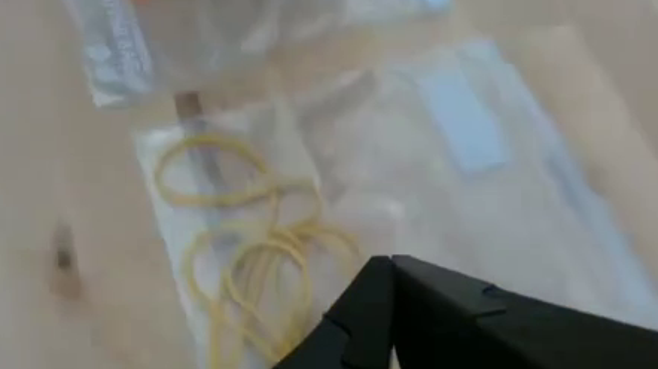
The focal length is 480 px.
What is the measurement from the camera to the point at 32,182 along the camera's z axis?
7.05 inches

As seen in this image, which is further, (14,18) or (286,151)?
(14,18)

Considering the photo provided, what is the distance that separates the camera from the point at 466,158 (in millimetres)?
185

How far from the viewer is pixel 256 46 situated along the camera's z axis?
0.668 feet

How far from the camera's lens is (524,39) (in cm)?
20.7

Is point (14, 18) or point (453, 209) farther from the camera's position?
point (14, 18)

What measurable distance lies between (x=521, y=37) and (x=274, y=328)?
0.520ft

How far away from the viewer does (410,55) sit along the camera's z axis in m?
0.203

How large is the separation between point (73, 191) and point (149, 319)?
0.057 meters

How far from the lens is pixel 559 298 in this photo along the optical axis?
0.540 feet

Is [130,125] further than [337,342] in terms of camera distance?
Yes

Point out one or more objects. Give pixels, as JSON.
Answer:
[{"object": "clear plastic bag", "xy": [460, 158]}]

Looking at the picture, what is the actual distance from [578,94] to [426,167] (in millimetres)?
74

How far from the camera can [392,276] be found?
3.69 inches

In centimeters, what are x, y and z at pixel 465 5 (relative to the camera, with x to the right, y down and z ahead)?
(6.1, -8.0, 21.4)

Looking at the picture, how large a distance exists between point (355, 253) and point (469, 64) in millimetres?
95

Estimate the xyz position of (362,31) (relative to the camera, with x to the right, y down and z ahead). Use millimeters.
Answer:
(14, -65, 207)

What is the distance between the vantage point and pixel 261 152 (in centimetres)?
18.5
